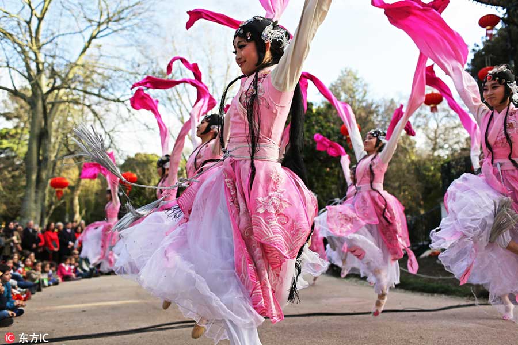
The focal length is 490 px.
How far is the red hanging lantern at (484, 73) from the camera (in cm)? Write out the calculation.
Endpoints: (490, 65), (479, 80)
Physical span ~ 23.8 cm
Span in the image = sqrt((490 - 479)**2 + (80 - 65)**2) = 19 px
Depth = focal length * physical span / span in the image = 490 * 23.8 / 19 = 613.8 cm
